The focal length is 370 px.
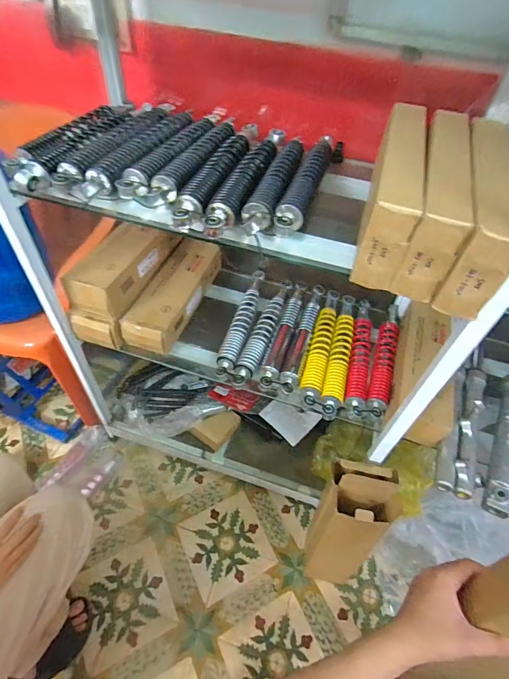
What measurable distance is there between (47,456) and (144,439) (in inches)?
12.49

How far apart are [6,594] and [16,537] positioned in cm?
7.7

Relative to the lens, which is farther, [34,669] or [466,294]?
[34,669]

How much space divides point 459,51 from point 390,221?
0.443 metres

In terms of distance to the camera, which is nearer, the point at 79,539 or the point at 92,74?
the point at 79,539

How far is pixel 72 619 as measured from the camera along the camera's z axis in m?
0.839

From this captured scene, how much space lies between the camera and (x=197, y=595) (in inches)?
36.64

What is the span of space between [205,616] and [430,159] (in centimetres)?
107.8

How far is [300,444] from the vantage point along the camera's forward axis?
3.536 ft

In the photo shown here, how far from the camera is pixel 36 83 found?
775mm

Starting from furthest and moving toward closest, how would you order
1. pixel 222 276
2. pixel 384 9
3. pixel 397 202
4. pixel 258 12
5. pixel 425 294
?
pixel 222 276, pixel 258 12, pixel 384 9, pixel 425 294, pixel 397 202

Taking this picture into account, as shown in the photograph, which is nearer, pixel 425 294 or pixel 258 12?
pixel 425 294

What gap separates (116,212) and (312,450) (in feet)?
2.677

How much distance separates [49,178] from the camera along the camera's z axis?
0.557m

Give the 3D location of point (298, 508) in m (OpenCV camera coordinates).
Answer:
(0.131, 0.500, 1.087)

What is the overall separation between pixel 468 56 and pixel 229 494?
3.745 ft

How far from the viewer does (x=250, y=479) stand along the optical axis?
1.057 m

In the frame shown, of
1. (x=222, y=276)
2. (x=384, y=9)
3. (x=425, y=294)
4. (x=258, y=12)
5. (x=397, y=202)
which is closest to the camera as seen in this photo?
(x=397, y=202)

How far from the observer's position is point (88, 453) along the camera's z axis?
1125 mm

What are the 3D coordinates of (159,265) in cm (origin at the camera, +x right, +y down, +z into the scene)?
(-23.4, -18.2, 90.1)

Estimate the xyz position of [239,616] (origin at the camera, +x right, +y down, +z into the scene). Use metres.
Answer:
(-0.038, 0.687, 0.910)

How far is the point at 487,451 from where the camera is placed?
70.2cm

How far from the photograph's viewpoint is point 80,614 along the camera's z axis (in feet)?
2.819
